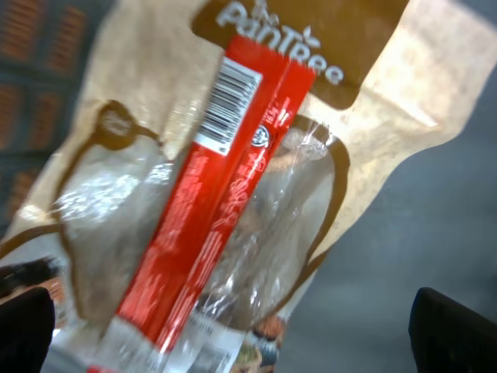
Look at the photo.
To move the view from the snack pouch near 402,68 over to the red stick pack near 263,83, should the camera pan left or right?

Left

Which direction, right or left from the camera's perspective, does the red stick pack near 263,83 travel if someone pushes it directly toward the snack pouch near 402,68?

Right

